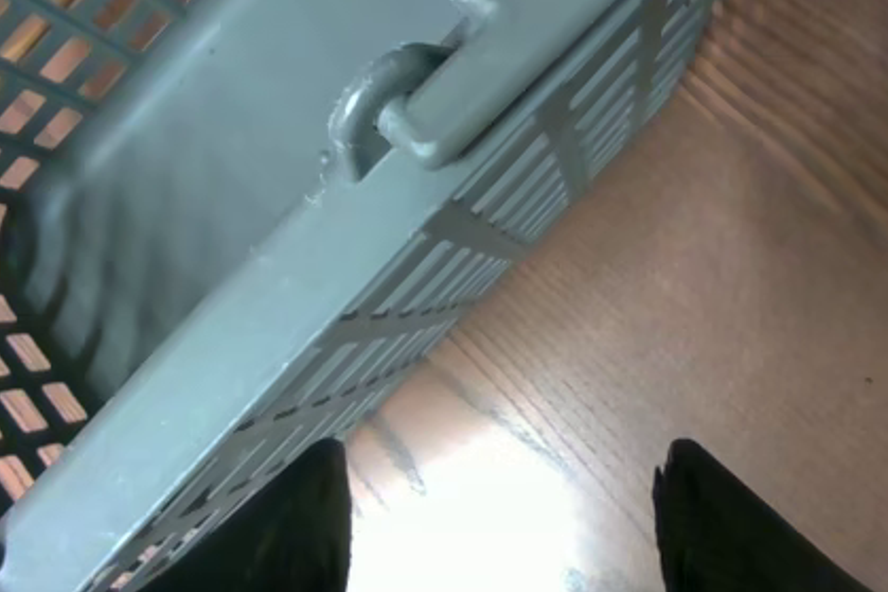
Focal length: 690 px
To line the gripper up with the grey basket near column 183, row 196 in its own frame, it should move 17 cm to the left and 7 cm down.
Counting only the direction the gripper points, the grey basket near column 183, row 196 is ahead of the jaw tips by 28 cm.
